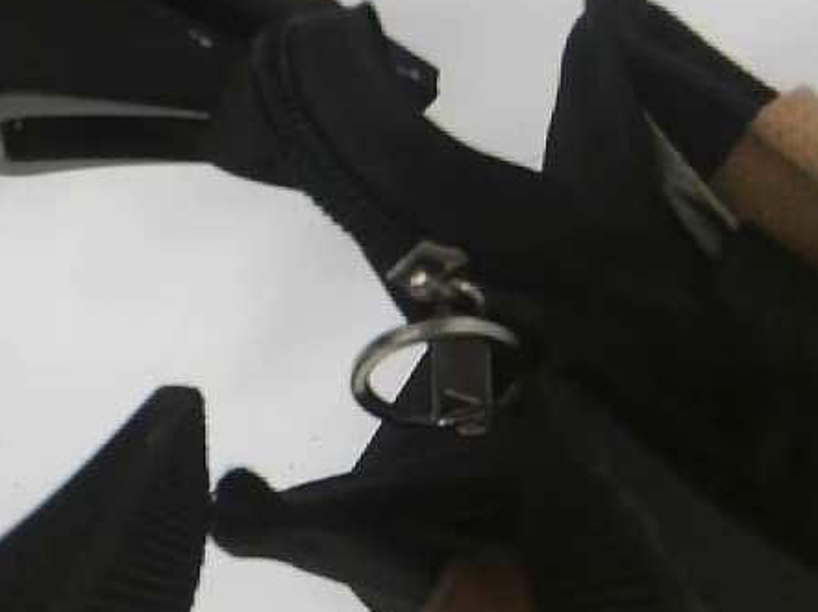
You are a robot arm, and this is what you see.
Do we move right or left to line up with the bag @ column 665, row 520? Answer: right
